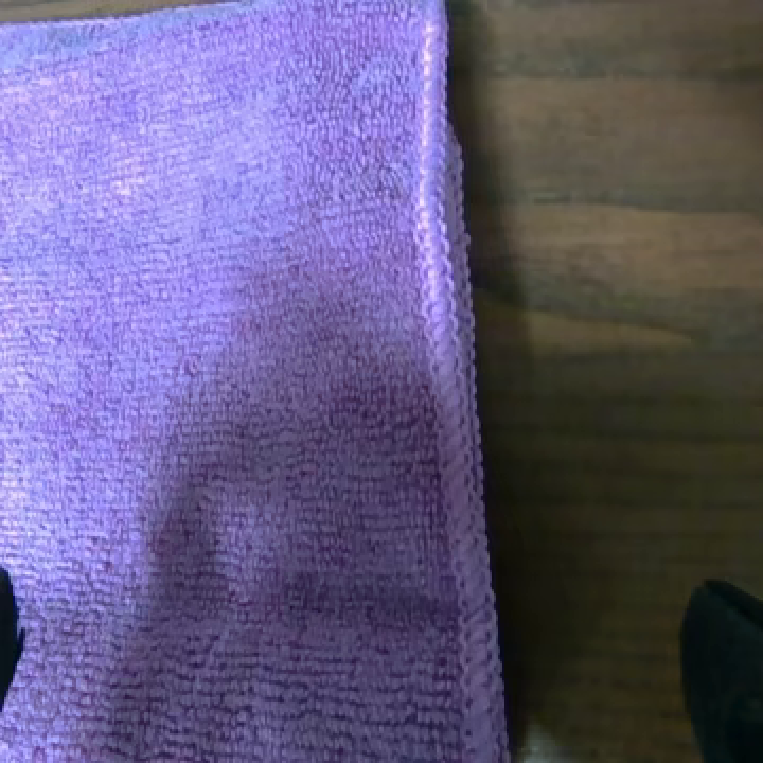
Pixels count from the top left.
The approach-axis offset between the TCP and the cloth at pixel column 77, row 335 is 6 cm.
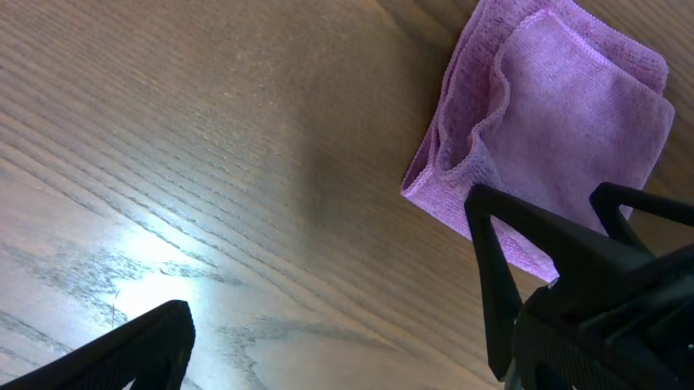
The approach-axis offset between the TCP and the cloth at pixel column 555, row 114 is 15 cm.
